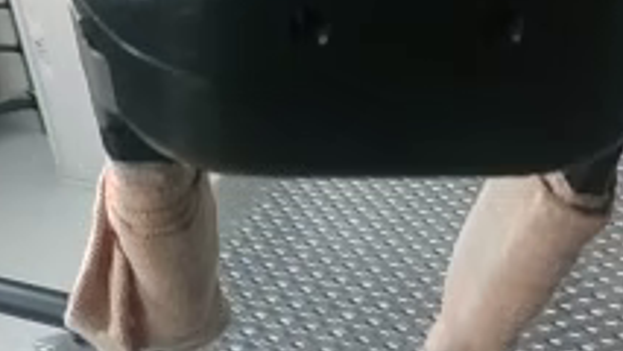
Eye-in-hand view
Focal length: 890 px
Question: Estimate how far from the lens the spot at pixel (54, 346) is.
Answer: 24.2 inches

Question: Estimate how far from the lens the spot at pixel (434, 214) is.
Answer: 29.1 inches

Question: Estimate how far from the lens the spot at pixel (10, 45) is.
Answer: 90.9 inches

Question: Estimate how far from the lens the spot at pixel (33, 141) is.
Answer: 95.1 inches

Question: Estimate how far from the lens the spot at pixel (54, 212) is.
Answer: 82.3 inches

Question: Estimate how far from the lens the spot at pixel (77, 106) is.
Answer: 80.8 inches

